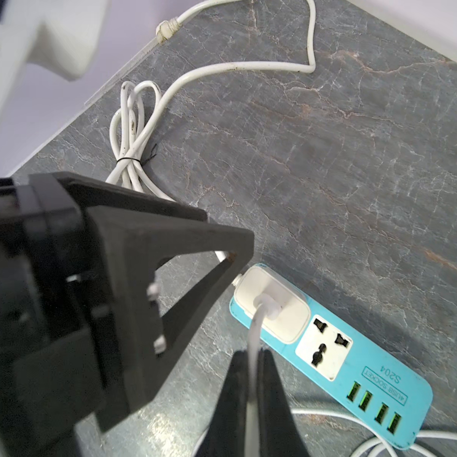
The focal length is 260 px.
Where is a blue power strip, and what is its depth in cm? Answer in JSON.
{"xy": [376, 386], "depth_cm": 17.0}
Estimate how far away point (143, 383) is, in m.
0.084
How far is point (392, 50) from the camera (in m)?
0.298
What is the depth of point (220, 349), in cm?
23.2
